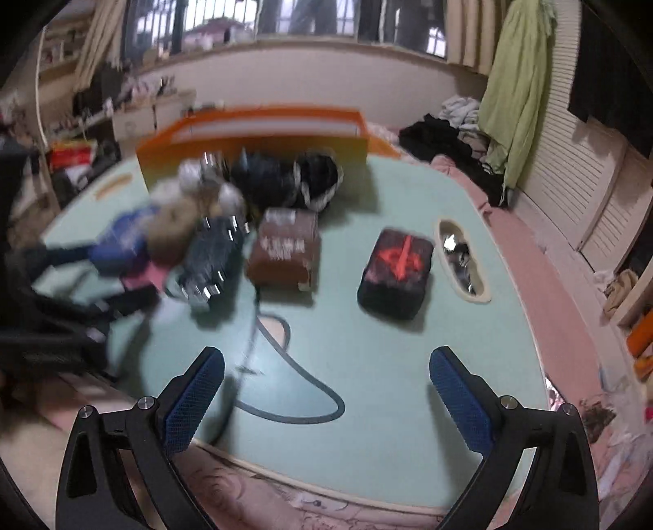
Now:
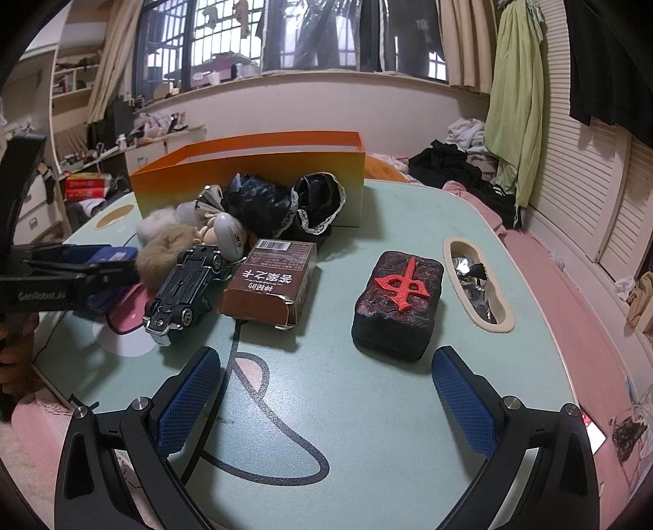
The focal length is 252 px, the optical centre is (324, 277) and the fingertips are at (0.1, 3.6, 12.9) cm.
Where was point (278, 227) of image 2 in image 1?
[282, 200]
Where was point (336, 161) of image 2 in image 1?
[339, 143]
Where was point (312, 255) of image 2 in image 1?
[315, 226]
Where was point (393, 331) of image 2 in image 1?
[393, 297]
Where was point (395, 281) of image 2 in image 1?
[395, 255]
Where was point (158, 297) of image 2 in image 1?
[190, 267]
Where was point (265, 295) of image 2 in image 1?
[286, 264]
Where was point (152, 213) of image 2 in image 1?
[157, 185]
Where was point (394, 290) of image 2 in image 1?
[394, 263]
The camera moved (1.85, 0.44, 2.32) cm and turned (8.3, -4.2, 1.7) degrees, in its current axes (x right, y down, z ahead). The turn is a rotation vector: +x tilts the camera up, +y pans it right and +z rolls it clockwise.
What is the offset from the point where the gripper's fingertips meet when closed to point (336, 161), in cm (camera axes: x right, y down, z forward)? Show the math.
Same point in image 1: (339, 143)
Lens distortion: too large to triangulate
Depth ~ 18.0 cm
Right of the camera ~ 0.9 cm
Down from the camera ~ -9.0 cm
Offset = (right, down, depth) - fingertips = (0.9, -9.0, 18.0) - (0.1, 3.6, 12.9) = (0.8, -12.6, 5.1) cm
Between the fingers? no
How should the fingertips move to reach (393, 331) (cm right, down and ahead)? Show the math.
Same point in image 1: (393, 297)
Lens distortion: small
With the camera's turn undone = (393, 297) rotated by (-8.3, 4.2, -1.7) degrees = (416, 333)
Disparity in x = 416 - 393 = 23 px
Pixels from centre = 416 - 324 = 92 px
Depth = (focal length * move right - pixels from centre * move ahead) / disparity = (252 * 1.85 - 92 * 2.32) / 23 = (466.2 - 213.44) / 23 = 252.76 / 23 = 11.0 cm
Right of the camera ~ 3.1 cm
Down from the camera ~ 2.5 cm
Offset = (right, down, depth) - fingertips = (3.1, 2.5, 11.0) - (0.1, 3.6, 12.9) = (3.0, -1.1, -1.9) cm
Between the fingers? maybe
